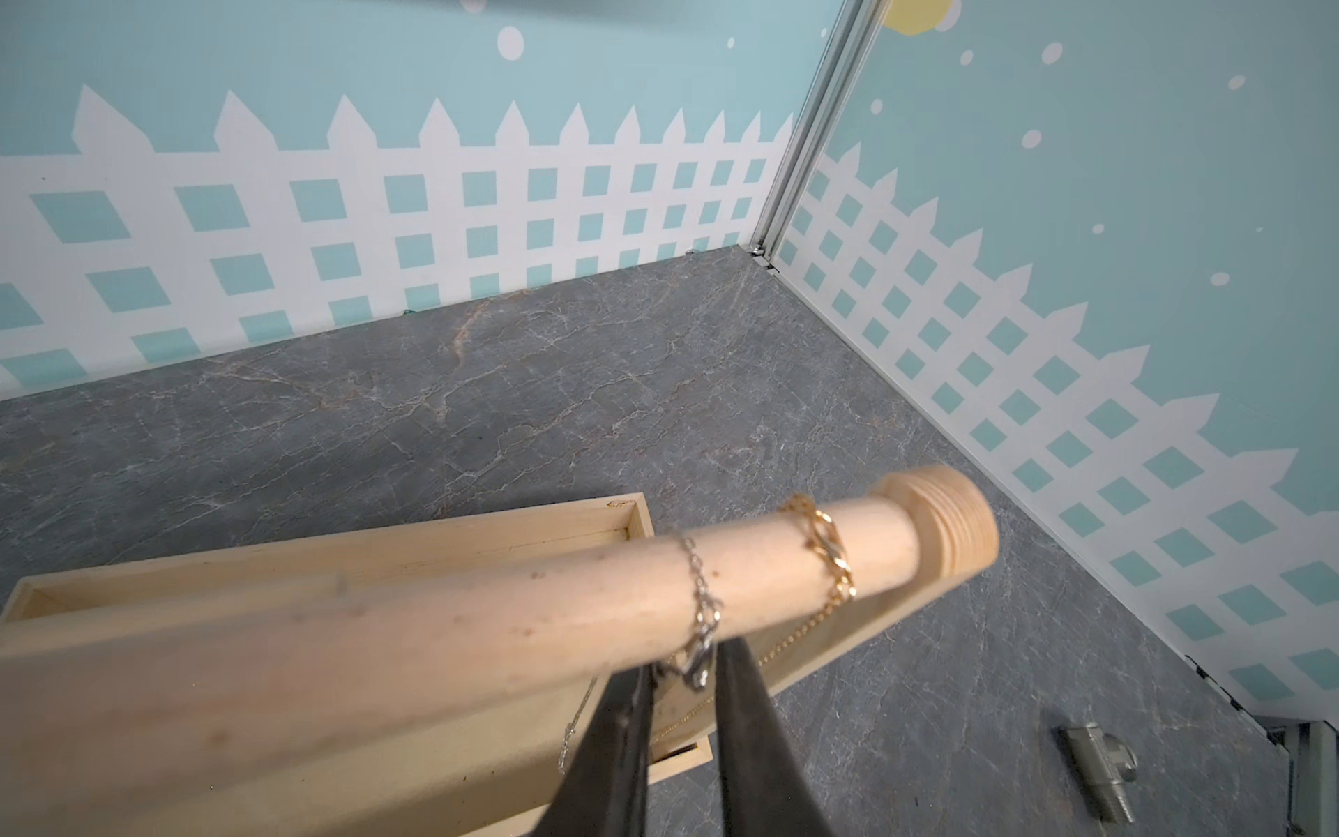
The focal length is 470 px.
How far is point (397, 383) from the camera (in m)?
0.375
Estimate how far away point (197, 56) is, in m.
0.271
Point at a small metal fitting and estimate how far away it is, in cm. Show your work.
Pixel: (1097, 761)
Opposite edges: (1081, 782), (1134, 757)
Size in pixels = sqrt((1134 - 1081)^2 + (782 - 757)^2) = 59 px
Physical size: about 3.9 cm
Distance = focal length * physical size / size in pixels = 470 * 3.9 / 59 = 31.1 cm
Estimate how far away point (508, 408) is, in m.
0.390
